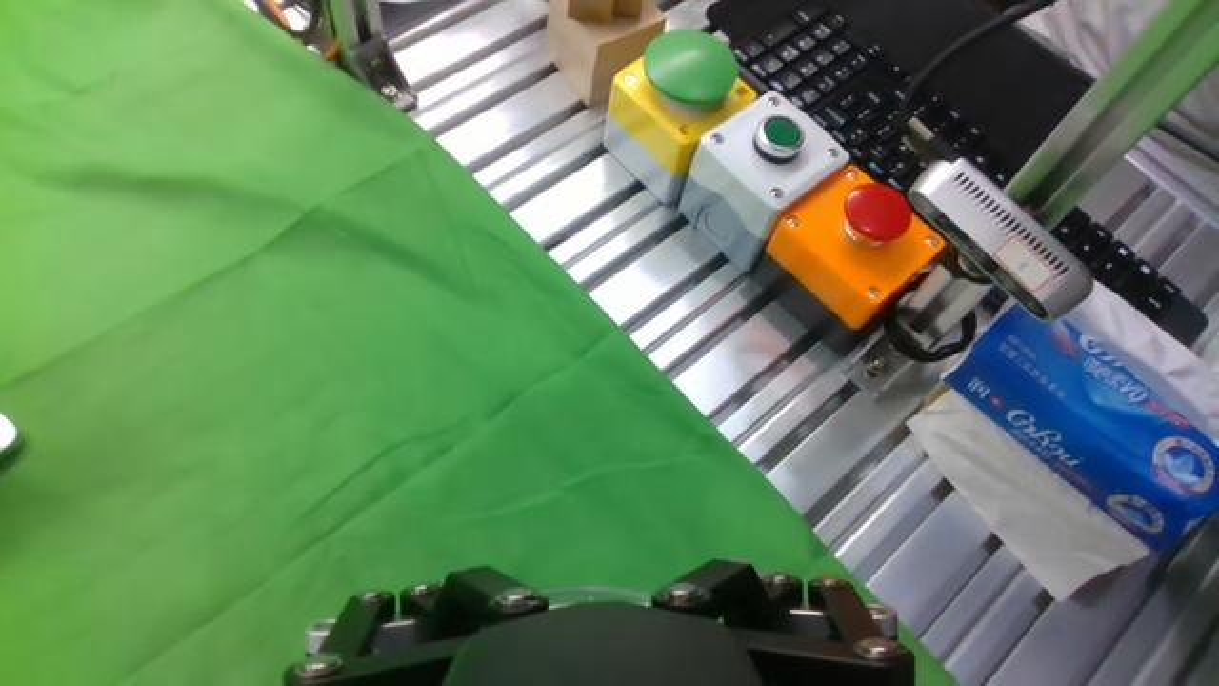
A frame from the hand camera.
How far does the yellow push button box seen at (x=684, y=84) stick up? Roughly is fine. 9 centimeters
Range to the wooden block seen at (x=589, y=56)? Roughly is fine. 59 centimeters
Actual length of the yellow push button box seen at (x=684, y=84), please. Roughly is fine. 10 centimeters
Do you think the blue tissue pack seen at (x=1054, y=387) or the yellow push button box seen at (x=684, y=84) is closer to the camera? the blue tissue pack
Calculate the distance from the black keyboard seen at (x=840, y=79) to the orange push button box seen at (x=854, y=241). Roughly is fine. 19 centimeters
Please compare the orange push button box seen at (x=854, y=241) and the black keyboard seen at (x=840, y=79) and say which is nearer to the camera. the orange push button box
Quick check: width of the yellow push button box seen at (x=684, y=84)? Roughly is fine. 7 centimeters
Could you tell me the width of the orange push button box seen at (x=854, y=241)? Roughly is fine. 8 centimeters
